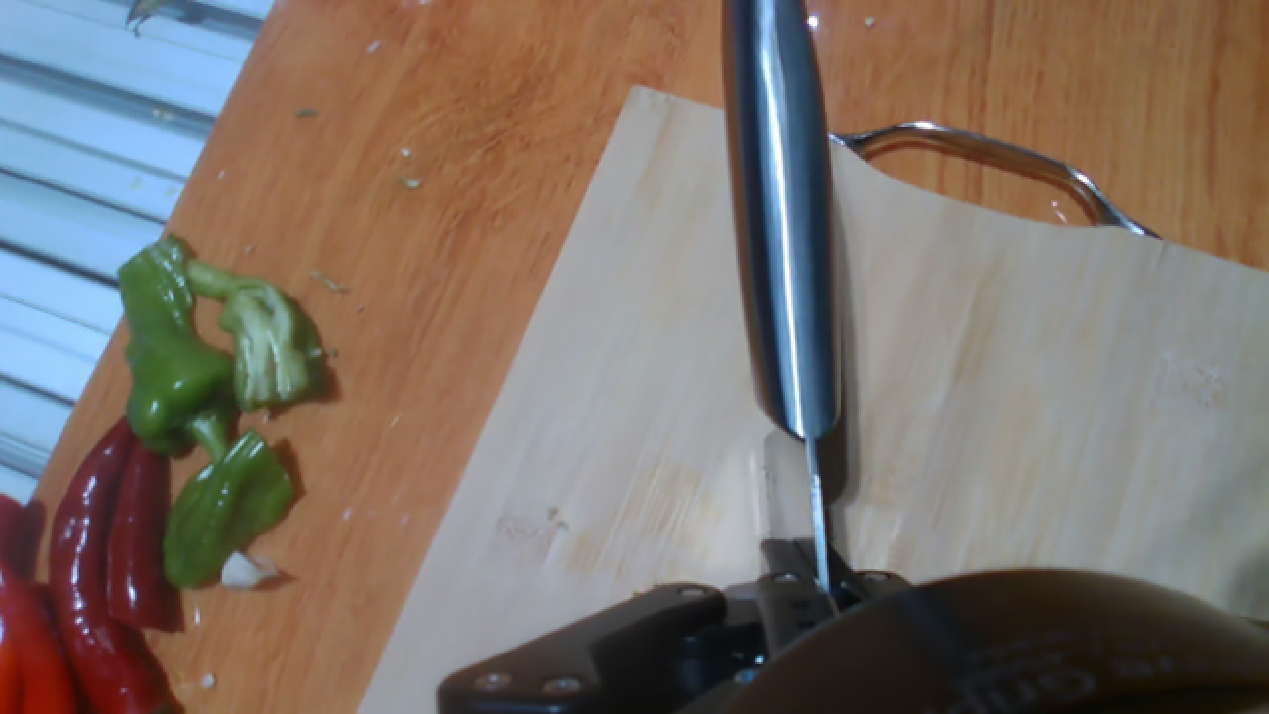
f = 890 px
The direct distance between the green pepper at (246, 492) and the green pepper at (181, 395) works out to 3.9 cm.
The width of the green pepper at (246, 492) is 2.7 cm.
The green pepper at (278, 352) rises 1.9 cm from the table.
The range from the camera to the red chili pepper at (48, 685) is 27.8 cm.
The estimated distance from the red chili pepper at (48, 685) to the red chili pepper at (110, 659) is 1.9 cm.
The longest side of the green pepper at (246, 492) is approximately 5.1 cm.
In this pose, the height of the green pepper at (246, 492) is 2.0 cm.
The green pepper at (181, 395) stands 2.3 cm high.
